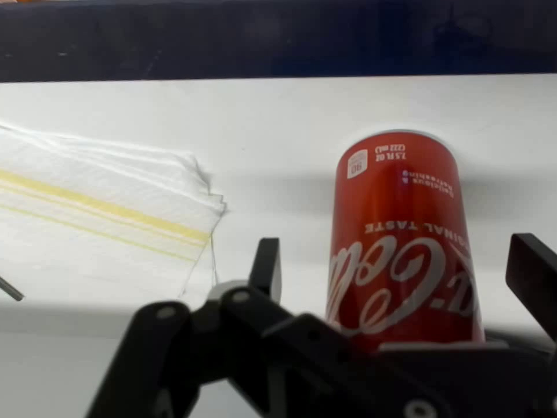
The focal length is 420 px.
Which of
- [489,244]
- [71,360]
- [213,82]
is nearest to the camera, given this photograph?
[213,82]

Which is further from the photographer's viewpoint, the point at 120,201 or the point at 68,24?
the point at 120,201

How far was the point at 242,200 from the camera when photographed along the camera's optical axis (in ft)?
0.780

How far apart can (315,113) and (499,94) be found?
0.074 meters

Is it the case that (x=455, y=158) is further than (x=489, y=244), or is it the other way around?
(x=489, y=244)

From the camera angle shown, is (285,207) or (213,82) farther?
(285,207)

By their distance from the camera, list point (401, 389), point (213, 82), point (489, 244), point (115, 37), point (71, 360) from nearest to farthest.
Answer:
point (401, 389) → point (213, 82) → point (115, 37) → point (489, 244) → point (71, 360)

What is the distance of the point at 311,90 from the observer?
6.79 inches

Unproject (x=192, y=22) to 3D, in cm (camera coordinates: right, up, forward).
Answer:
(-4.1, 9.0, 20.7)

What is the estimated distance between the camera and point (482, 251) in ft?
0.800

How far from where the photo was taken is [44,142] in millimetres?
223

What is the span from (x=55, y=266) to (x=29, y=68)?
7.18 inches

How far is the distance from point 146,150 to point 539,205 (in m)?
0.201

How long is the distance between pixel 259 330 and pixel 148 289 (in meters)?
0.269

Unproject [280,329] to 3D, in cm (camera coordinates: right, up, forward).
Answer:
(0.1, -2.7, 9.5)

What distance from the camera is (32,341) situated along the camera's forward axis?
456 millimetres

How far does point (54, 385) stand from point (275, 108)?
1.257ft

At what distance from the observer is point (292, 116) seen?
0.607 feet

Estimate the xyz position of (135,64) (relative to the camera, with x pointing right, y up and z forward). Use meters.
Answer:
(-0.062, 0.063, 0.191)

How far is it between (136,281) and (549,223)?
28.9 centimetres

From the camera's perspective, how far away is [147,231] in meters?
0.278

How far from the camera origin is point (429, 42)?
170 millimetres

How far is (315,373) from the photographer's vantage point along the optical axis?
8.3cm
